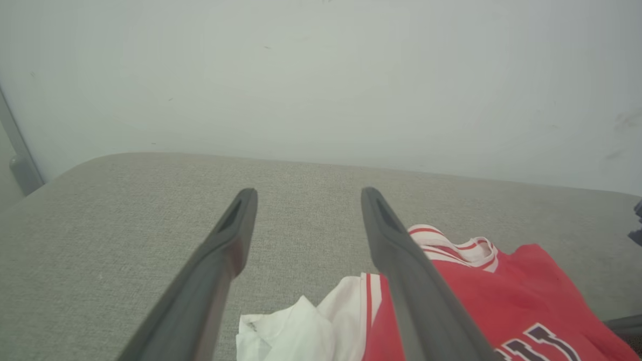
does the spot at pixel (433,302) exceed 1.3 inches in distance from the camera
yes

how far away is the spot at pixel (131,79) from the camera in this shot
Give it in inches.
20.7 inches

Does the spot at pixel (331,236) fall at a range of less than 8 inches from the camera?
no

How far apart are the spot at pixel (263,297) and the spot at pixel (584,261) in real space, point to point? Give it in inches.
14.1 inches

How far is the spot at pixel (164,333) from where the picture was taken? Give it in inches.
2.1 inches

Depth estimate for the spot at pixel (63,44), please. Give it in inches.
19.2 inches

